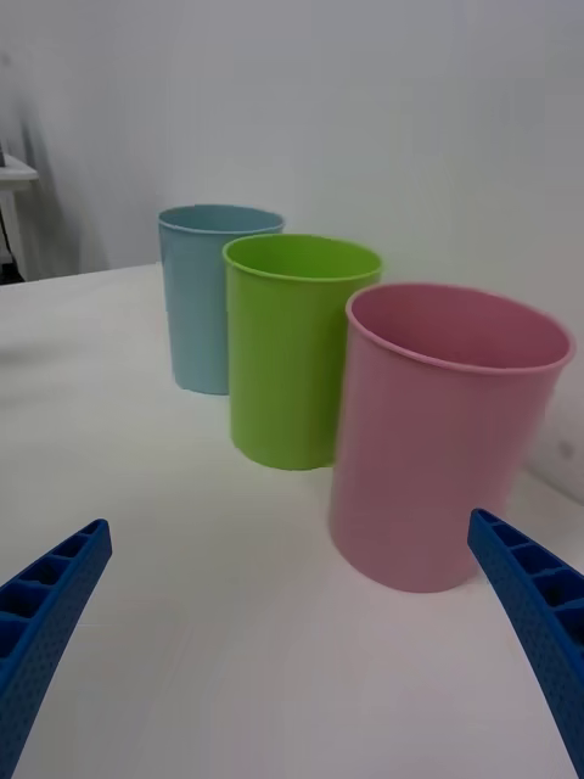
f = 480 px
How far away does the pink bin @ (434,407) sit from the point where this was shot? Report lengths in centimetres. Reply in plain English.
From where the picture was taken, the pink bin @ (434,407) is about 30.8 centimetres away.
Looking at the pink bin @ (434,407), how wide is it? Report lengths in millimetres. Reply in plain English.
The true width of the pink bin @ (434,407) is 140 millimetres.
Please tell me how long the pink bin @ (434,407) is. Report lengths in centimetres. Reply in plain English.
Measured along its longest side, the pink bin @ (434,407) is about 26.0 centimetres.
